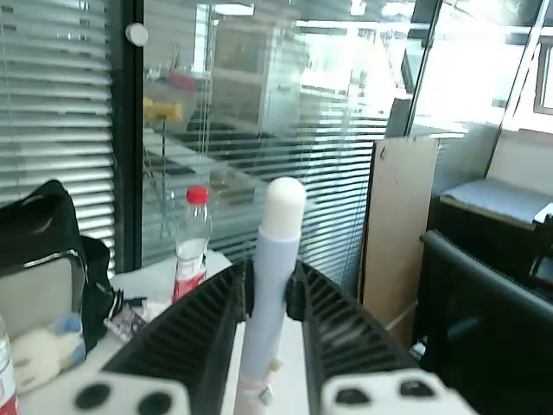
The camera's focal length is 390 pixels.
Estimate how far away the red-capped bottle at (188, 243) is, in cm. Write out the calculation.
Actual size ≈ 4.5 cm
Endpoints: (176, 242), (206, 245)
Size in pixels = √((206 - 176)² + (245 - 242)²) = 30 px
Distance from the camera = focal length × actual size / size in pixels = 390 × 4.5 / 30 = 58.5 cm
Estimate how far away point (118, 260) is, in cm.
75.0
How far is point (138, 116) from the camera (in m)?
0.677
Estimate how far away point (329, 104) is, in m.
1.049
